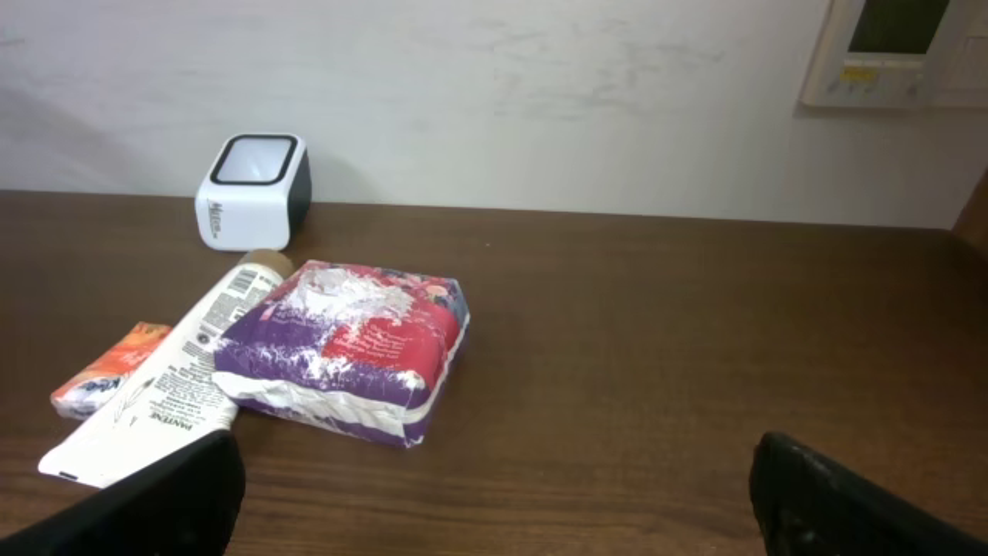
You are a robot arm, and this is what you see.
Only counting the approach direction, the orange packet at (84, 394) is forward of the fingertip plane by seventeen centimetres.
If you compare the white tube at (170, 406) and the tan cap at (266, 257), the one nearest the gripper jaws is the white tube.
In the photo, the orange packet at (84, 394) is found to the left of the gripper.
